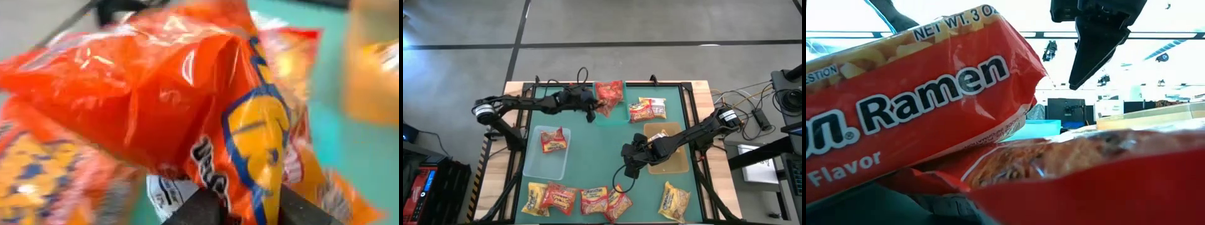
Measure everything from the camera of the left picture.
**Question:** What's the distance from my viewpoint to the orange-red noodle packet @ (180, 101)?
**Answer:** 0.089m

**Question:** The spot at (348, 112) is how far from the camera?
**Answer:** 0.329m

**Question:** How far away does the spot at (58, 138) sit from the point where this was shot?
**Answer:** 0.232m

